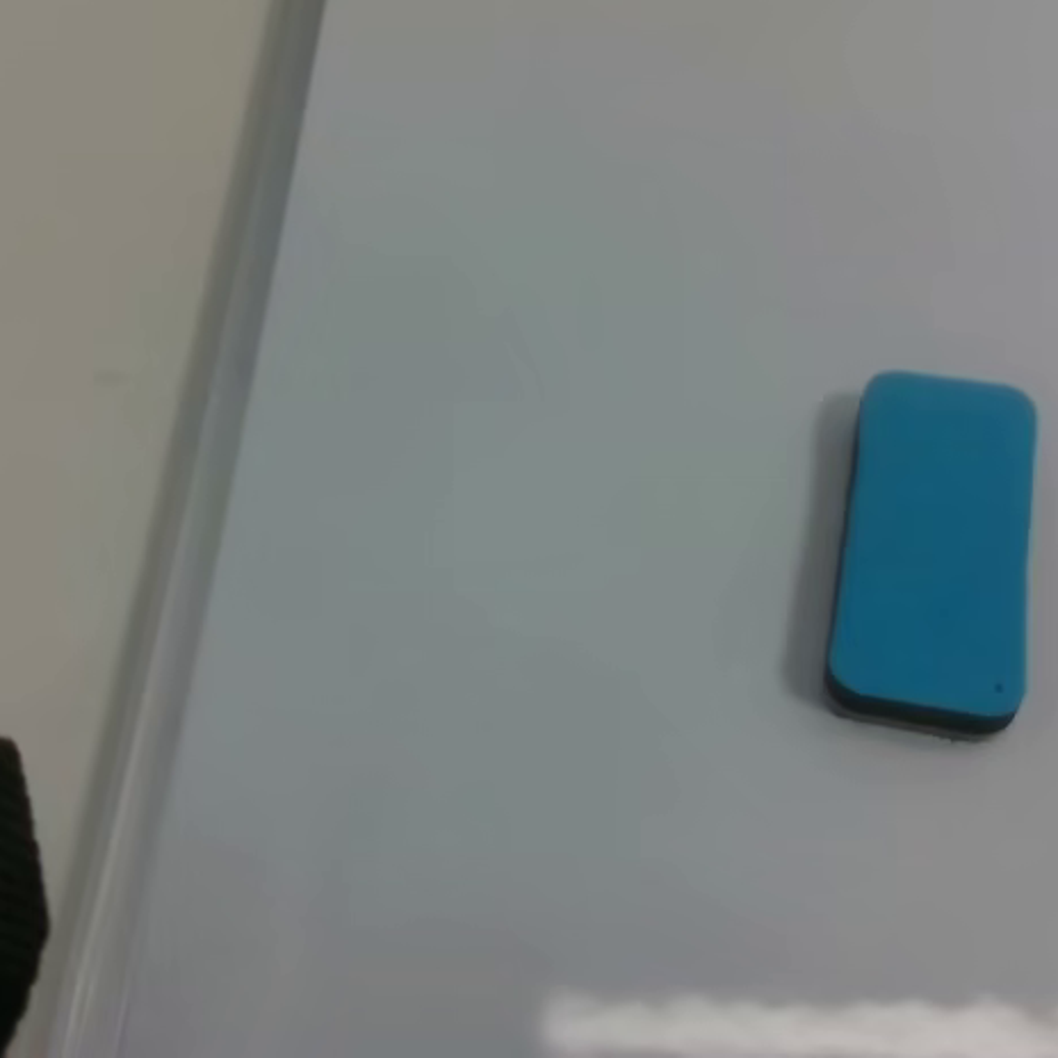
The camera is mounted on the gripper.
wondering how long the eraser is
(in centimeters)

~10.7 cm

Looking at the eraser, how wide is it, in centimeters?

~5.1 cm

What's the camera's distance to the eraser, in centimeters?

~39.6 cm

